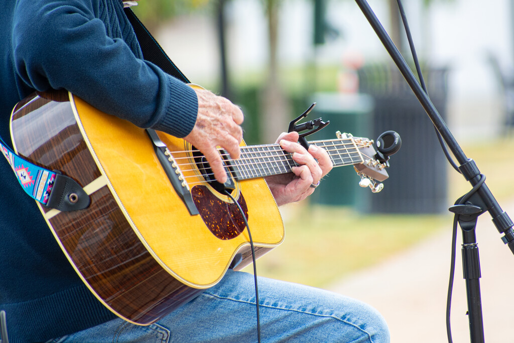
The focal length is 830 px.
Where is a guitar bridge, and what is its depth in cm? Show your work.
Location: (172, 172)
Edge pixels: (149, 128), (195, 214)
Size in the image = sqrt((195 - 149)^2 + (214 - 128)^2) = 98 px
True size: about 16.4 cm
Depth = focal length * true size / size in the image = 830 * 16.4 / 98 = 138.9 cm
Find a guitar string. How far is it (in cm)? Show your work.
Location: (255, 170)
Edge pixels: (182, 170), (370, 156)
Size in the image = sqrt((370 - 182)^2 + (170 - 156)^2) = 189 px
True size: about 36.7 cm
Depth = focal length * true size / size in the image = 830 * 36.7 / 189 = 161.2 cm
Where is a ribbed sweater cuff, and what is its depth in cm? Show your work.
Location: (178, 109)
Edge pixels: (175, 136), (183, 83)
Size in the image = sqrt((183 - 175)^2 + (136 - 83)^2) = 54 px
True size: about 8.9 cm
Depth = focal length * true size / size in the image = 830 * 8.9 / 54 = 136.8 cm
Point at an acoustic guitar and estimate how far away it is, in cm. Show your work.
Location: (157, 202)
Edge pixels: (16, 151), (376, 190)
Size in the image = sqrt((376 - 16)^2 + (190 - 151)^2) = 362 px
True size: about 57.6 cm
Depth = focal length * true size / size in the image = 830 * 57.6 / 362 = 132.1 cm
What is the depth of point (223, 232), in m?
1.446
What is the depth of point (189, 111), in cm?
137.5
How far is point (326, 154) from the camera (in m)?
1.738
